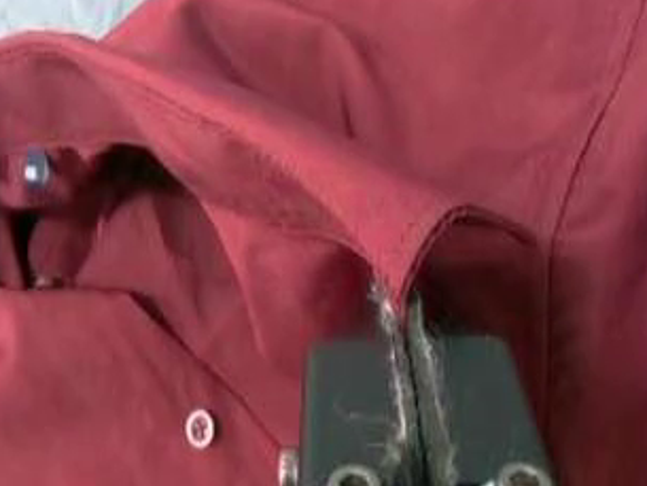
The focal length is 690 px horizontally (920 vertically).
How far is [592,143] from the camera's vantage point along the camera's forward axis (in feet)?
0.676

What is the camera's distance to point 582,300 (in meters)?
0.197

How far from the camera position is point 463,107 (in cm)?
22.4

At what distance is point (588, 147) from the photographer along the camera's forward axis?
0.676ft

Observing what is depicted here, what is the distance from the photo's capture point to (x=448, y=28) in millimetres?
230

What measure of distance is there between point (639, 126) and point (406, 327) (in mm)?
115

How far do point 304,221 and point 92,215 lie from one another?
5.44 inches

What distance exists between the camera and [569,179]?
8.07 inches

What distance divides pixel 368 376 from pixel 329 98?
0.130 metres

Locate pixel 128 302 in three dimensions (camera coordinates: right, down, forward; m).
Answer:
(-0.073, 0.017, 0.258)

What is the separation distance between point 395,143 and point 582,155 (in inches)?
2.24

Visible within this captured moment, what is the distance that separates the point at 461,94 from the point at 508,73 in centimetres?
1.5

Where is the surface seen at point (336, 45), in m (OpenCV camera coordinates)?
(0.004, -0.048, 0.233)

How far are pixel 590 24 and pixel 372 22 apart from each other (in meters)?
0.070

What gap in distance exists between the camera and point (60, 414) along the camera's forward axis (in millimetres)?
253

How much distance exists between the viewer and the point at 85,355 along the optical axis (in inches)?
9.97

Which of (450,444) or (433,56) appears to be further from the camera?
(433,56)

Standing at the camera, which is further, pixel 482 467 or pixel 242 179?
pixel 242 179

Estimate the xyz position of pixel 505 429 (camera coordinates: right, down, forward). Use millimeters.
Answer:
(27, 21, 101)

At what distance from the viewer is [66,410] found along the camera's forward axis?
0.252 metres
